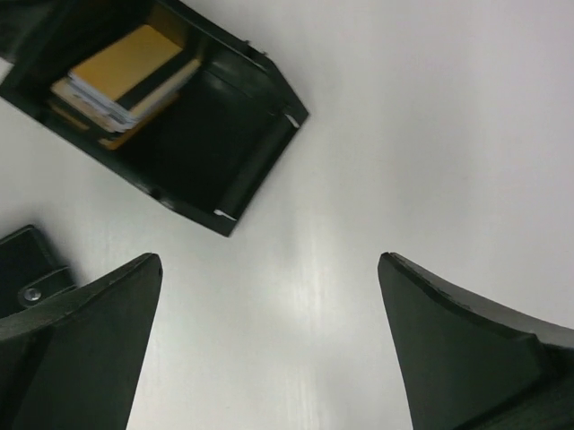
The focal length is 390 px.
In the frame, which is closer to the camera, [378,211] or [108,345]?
[108,345]

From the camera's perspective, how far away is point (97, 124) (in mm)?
263

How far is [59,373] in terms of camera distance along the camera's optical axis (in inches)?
3.06

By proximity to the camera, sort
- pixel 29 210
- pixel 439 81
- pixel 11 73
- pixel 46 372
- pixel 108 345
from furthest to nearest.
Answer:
pixel 439 81 > pixel 29 210 > pixel 11 73 > pixel 108 345 > pixel 46 372

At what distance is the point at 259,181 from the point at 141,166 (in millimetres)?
108

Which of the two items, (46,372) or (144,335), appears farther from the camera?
(144,335)

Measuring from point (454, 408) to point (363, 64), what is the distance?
317mm

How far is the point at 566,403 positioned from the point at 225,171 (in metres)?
0.300

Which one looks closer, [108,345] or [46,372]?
[46,372]

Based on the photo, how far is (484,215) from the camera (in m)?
0.362

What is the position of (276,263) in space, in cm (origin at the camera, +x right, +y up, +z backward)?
(-0.9, -4.3, -34.2)

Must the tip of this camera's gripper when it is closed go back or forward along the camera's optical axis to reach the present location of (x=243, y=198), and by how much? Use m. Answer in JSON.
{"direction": "forward", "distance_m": 0.146}

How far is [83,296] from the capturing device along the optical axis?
97 mm

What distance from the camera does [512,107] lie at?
1.197 feet

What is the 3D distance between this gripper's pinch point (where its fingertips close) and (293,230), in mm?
194

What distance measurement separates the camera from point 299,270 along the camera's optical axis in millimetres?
344

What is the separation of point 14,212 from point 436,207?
36.9 centimetres

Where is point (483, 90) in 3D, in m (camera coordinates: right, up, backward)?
(0.181, 0.115, -0.362)

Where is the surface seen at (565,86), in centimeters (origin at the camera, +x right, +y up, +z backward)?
(26.0, 12.0, -37.0)

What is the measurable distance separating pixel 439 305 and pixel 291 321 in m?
0.258

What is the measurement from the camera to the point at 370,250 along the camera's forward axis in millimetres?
350

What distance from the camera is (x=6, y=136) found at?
31.7 centimetres

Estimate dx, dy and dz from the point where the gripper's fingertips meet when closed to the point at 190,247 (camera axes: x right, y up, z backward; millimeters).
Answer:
(-77, -11, -185)

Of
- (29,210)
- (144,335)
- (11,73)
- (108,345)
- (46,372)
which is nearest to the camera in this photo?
(46,372)

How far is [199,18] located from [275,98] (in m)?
0.076

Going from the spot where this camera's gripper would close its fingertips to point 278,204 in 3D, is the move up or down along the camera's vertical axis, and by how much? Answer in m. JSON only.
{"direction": "up", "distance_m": 0.026}

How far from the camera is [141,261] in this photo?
132 millimetres
